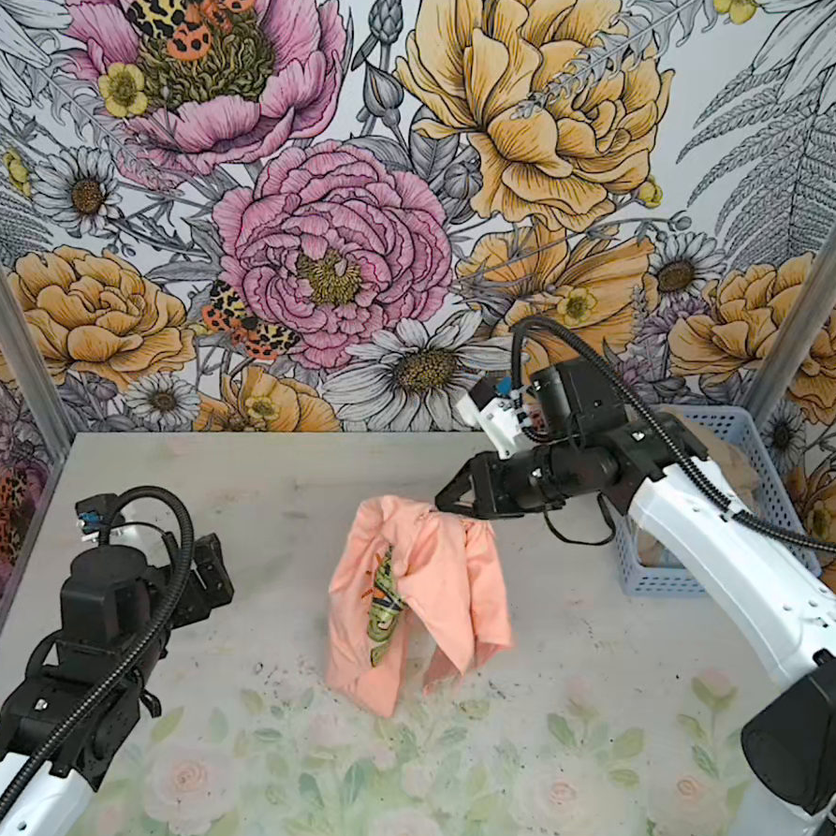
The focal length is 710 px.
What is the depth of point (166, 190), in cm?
93.9
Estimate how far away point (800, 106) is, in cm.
86.8
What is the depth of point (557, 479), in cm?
67.4
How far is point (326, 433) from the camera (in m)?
1.27
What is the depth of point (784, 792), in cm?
50.7
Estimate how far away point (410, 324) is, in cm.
110.4
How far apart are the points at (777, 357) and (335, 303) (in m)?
0.70
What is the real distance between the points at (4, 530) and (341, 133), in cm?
75.3
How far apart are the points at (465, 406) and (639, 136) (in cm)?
45.3
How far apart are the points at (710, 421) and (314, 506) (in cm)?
67.0
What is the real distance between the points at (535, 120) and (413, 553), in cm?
56.6
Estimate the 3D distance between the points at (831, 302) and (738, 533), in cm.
71.3
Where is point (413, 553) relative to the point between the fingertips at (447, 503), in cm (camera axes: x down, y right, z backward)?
5.3, -4.1, 5.4
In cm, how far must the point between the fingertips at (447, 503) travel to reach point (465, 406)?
11.3
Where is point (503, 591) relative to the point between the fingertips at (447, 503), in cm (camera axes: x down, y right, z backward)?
9.2, 5.3, 5.9
